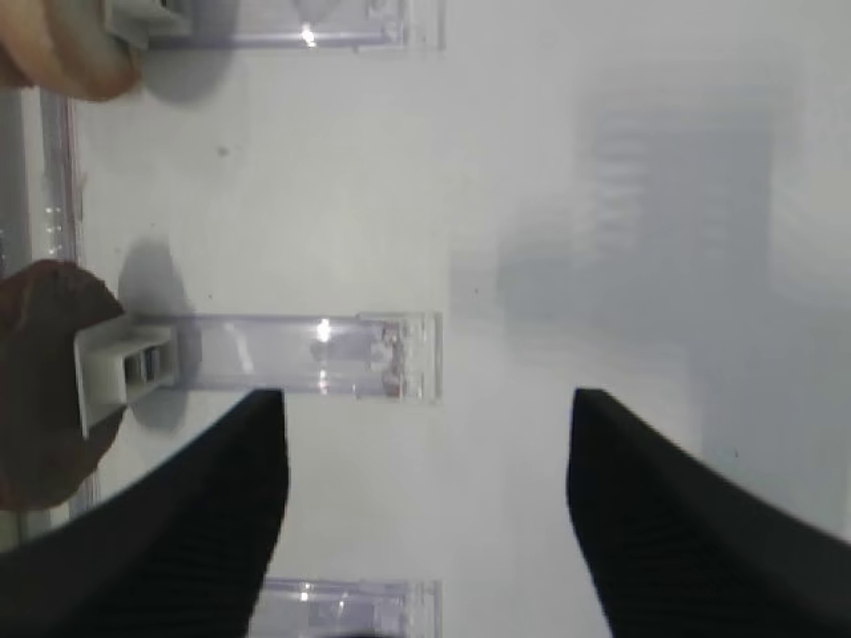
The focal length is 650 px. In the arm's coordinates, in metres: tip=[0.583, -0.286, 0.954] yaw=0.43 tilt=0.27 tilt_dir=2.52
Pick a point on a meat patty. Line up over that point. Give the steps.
Meat patty: pixel (47, 384)
Where the gripper would land: (476, 302)
Offset right in the picture ≈ -0.155 m
Offset up in the picture ≈ -0.024 m
Picture right, in the arm's axes = (cos(yaw), sin(yaw)) = (cos(0.43), sin(0.43)) = (0.909, 0.417)
Picture up, in the arm's axes = (-sin(yaw), cos(yaw)) = (-0.417, 0.909)
Move = offset right * picture right + offset up * picture up = -0.155 * (0.909, 0.417) + (-0.024) * (-0.417, 0.909) = (-0.131, -0.086) m
Goal = tip + move = (0.583, -0.286) + (-0.131, -0.086) = (0.452, -0.372) m
Distance to move = sqrt((-0.131)^2 + (-0.086)^2) = 0.157 m
Lined up to begin with (within 0.02 m)? 0.157 >= 0.02, so no
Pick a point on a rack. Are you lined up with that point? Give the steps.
Rack: pixel (307, 356)
Where the gripper would land: (476, 302)
Offset right in the picture ≈ -0.076 m
Offset up in the picture ≈ -0.027 m
Picture right, in the arm's axes = (cos(yaw), sin(yaw)) = (cos(0.43), sin(0.43)) = (0.909, 0.417)
Picture up, in the arm's axes = (-sin(yaw), cos(yaw)) = (-0.417, 0.909)
Move = offset right * picture right + offset up * picture up = -0.076 * (0.909, 0.417) + (-0.027) * (-0.417, 0.909) = (-0.058, -0.056) m
Goal = tip + move = (0.583, -0.286) + (-0.058, -0.056) = (0.525, -0.342) m
Distance to move = sqrt((-0.058)^2 + (-0.056)^2) = 0.081 m
Lined up (within 0.02 m)? 0.081 >= 0.02, so no
